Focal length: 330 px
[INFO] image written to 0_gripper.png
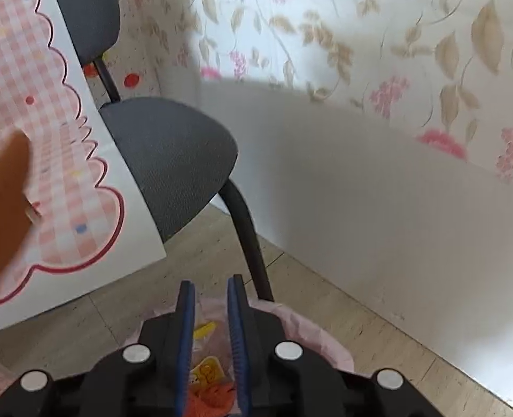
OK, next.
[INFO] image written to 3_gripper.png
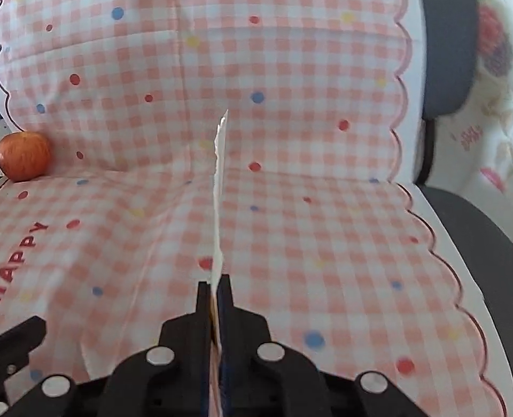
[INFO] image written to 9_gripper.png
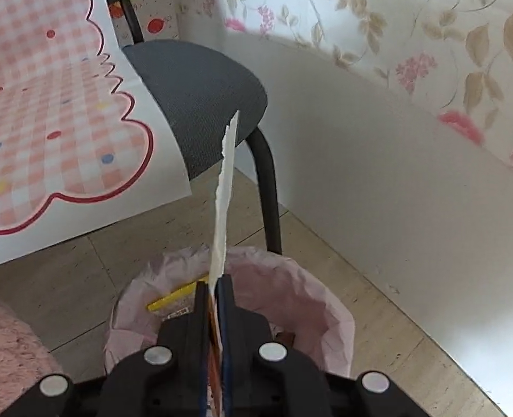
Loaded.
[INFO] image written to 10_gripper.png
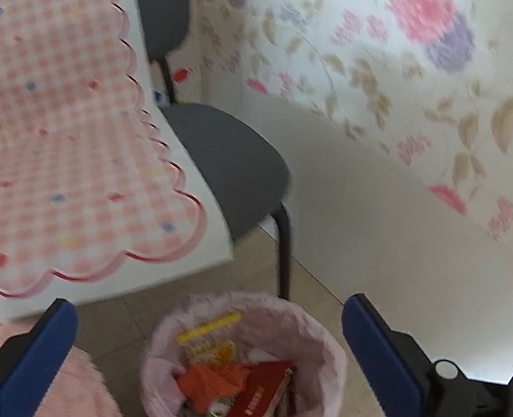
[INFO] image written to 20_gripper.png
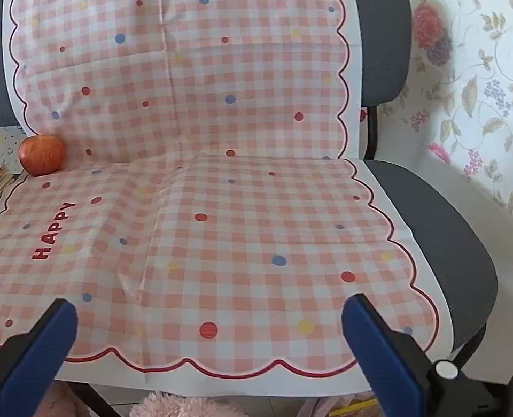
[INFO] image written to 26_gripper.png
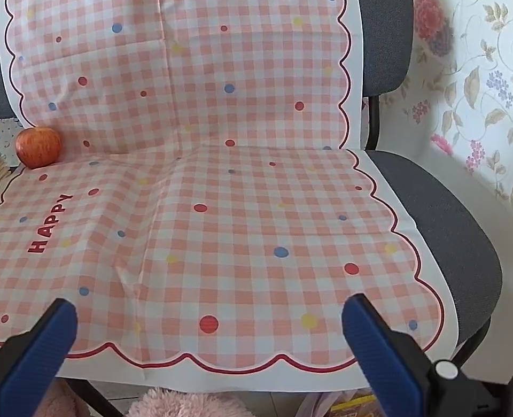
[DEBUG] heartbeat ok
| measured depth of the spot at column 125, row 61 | 16.1 in. |
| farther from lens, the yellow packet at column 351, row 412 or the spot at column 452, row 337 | The yellow packet at column 351, row 412. |
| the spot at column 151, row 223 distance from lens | 13.3 in. |
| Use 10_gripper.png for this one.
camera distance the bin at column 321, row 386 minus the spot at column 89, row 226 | 3.2 in. |
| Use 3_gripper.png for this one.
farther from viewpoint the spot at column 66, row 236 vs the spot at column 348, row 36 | The spot at column 348, row 36. |
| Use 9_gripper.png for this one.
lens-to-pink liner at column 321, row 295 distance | 14.5 in. |
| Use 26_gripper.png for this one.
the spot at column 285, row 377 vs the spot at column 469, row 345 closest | The spot at column 285, row 377. |
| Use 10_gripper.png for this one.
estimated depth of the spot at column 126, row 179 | 14.6 in. |
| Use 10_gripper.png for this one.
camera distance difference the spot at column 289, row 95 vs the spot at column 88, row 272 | 15.8 in. |
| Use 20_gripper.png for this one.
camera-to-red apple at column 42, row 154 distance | 17.2 in. |
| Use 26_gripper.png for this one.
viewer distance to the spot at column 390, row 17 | 17.1 in. |
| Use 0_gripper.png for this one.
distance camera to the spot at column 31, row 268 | 8.2 in. |
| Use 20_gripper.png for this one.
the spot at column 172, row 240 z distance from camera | 13.1 in. |
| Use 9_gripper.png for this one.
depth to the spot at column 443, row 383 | 21.0 in. |
